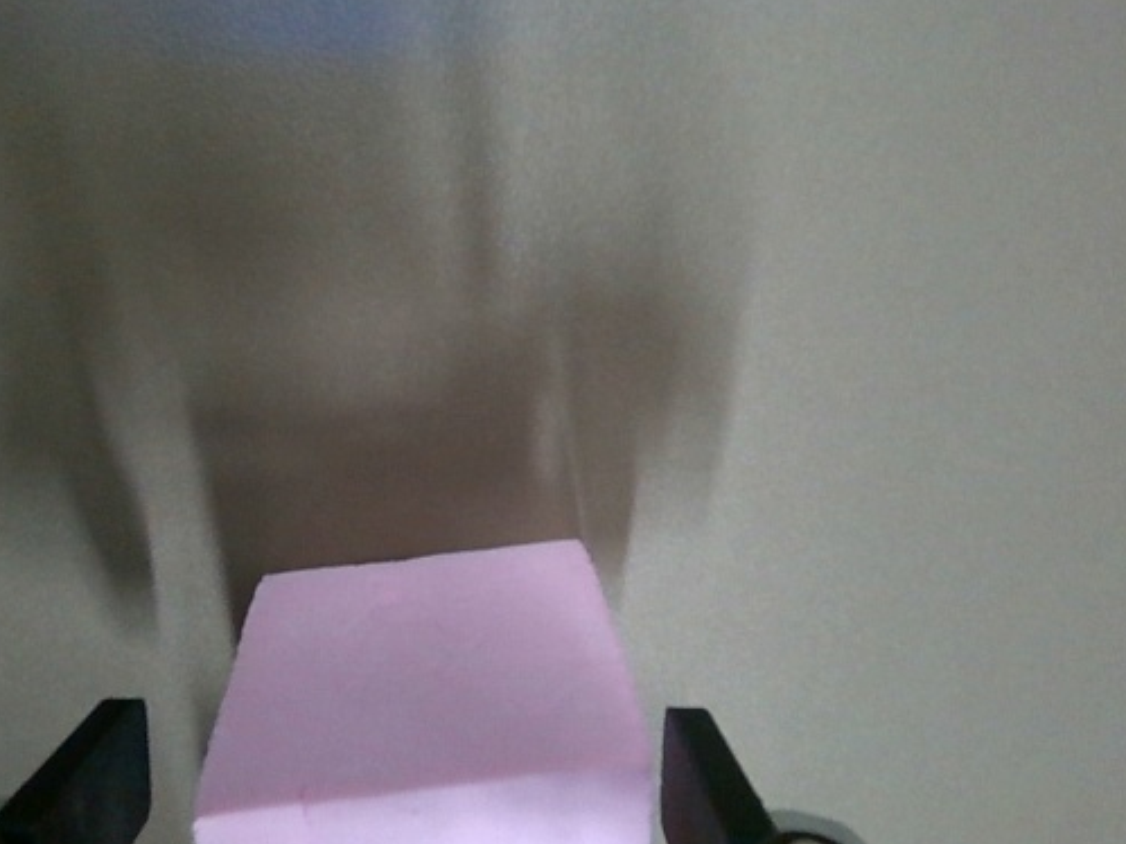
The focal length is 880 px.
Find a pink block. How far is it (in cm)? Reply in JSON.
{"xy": [427, 777], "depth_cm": 11.6}
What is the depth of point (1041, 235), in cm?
15.2
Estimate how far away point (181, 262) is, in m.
0.14
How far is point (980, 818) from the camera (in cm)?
20.6
